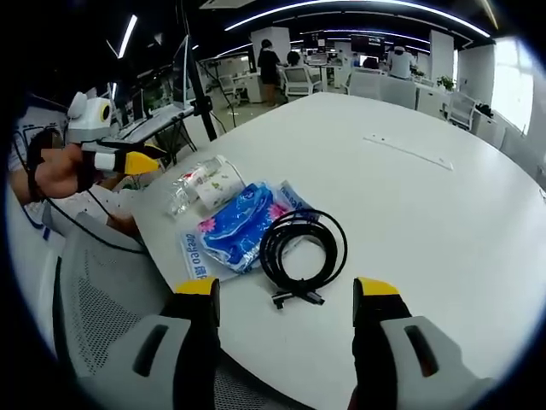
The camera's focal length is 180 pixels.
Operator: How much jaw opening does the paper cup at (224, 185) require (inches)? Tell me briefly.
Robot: The paper cup at (224, 185) measures 2.0 in across.
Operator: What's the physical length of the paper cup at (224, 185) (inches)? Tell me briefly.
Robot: At full length, the paper cup at (224, 185) measures close to 3.1 in.
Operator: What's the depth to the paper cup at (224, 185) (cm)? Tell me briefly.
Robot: From the lens, the paper cup at (224, 185) is about 30.1 cm away.
